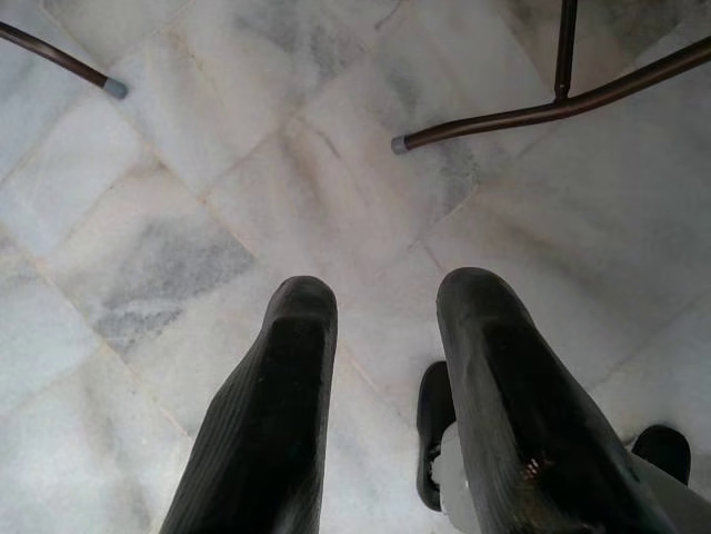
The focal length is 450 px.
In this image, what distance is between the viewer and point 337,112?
698 mm

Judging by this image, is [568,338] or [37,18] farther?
[37,18]

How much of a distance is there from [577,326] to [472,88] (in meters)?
0.383

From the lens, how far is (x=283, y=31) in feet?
2.368

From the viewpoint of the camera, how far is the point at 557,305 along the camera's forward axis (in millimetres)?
643

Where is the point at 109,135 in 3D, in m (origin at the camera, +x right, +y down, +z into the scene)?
(-0.391, -0.204, 0.715)

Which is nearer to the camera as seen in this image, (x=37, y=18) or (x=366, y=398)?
(x=366, y=398)

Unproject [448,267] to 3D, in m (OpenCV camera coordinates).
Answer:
(0.130, 0.004, 0.658)

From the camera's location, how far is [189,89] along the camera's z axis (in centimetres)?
71.7

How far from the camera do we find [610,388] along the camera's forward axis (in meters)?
0.626

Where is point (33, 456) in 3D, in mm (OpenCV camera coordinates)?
(-470, 278, 660)

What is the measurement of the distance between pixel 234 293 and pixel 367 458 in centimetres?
30.0

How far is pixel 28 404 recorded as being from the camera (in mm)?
668

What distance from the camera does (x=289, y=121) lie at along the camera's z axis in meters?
0.700

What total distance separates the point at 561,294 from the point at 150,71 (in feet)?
2.353

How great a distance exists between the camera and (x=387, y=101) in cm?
69.6

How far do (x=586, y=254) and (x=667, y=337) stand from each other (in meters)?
0.158

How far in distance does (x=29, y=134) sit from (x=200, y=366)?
1.534ft

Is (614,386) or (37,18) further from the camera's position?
(37,18)

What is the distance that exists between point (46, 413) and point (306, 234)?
462 millimetres

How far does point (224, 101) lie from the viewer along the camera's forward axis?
0.710 metres
